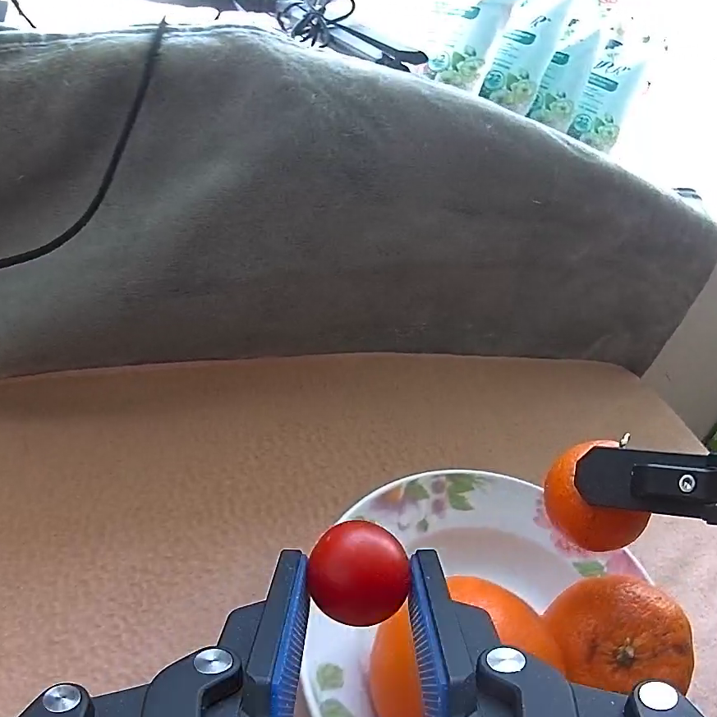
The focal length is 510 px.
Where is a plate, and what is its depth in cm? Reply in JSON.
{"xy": [484, 525], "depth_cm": 24.0}
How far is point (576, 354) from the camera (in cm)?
42.1
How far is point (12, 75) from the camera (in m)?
0.13
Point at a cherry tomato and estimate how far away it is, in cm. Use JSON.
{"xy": [357, 562], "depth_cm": 11.2}
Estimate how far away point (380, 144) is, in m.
0.22
